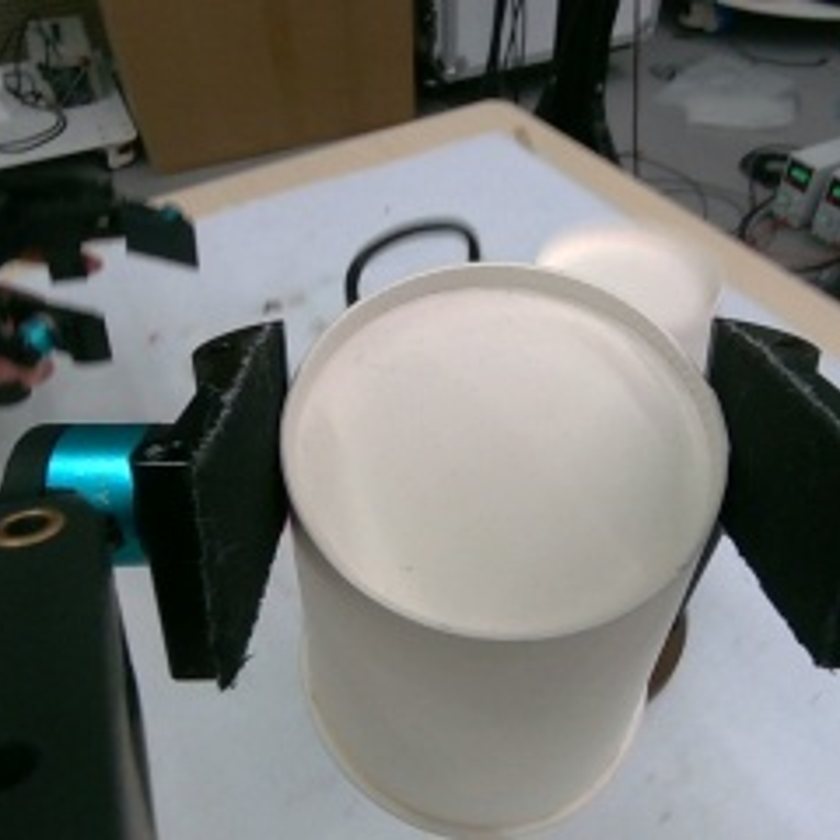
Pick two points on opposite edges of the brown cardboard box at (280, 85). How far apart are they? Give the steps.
Real size: about 75.2 cm
Edge pixels: (124, 85), (411, 85)
Size in pixels = 411 - 124 = 287 px
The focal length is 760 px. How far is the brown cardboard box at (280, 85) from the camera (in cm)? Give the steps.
Distance from the camera = focal length * real size / size in pixels = 760 * 75.2 / 287 = 199.1 cm
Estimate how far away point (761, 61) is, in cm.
249.0
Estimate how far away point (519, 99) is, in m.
2.22
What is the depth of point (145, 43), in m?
1.77
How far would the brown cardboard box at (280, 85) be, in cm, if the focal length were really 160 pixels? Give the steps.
Distance from the camera = focal length * real size / size in pixels = 160 * 75.2 / 287 = 41.9 cm
